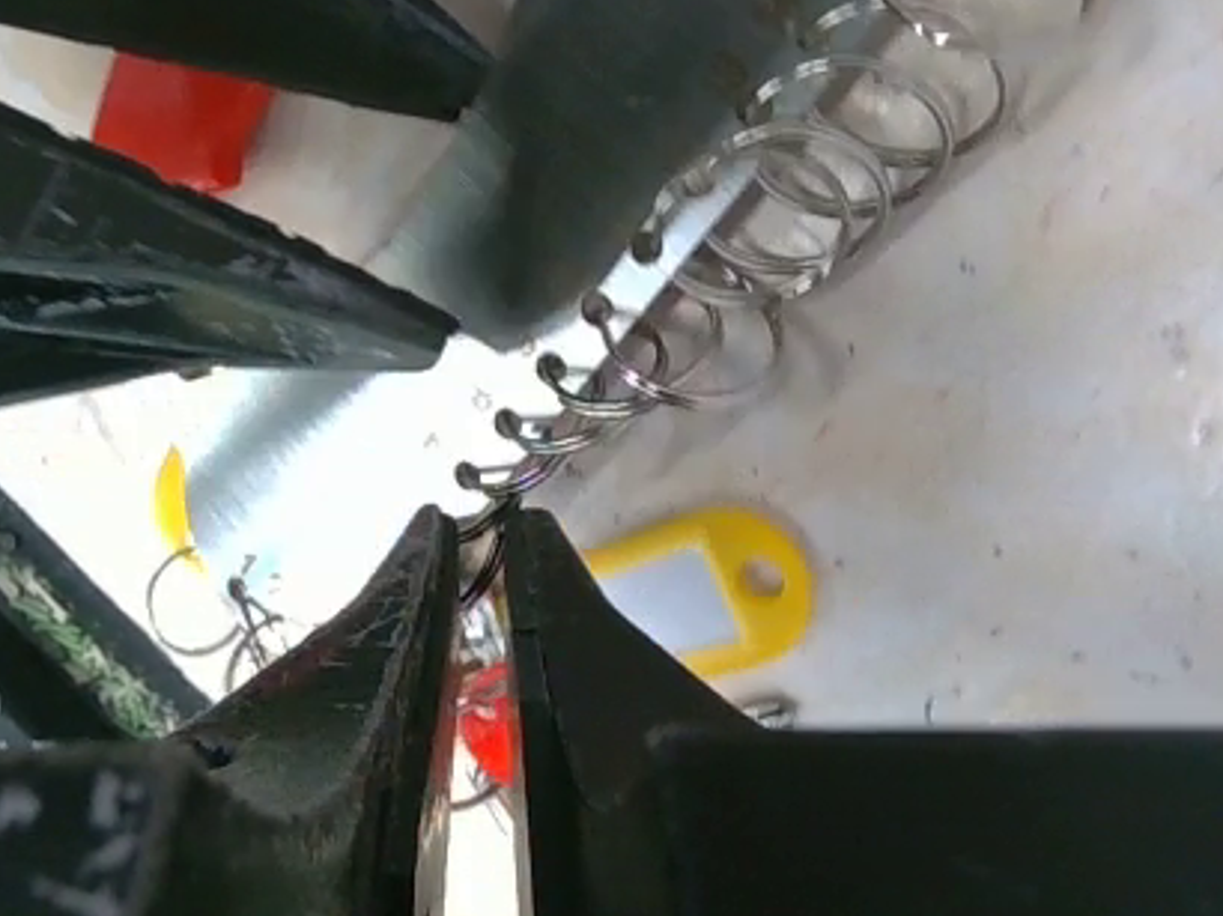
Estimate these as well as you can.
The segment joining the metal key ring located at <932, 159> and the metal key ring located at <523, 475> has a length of 0.067 m.
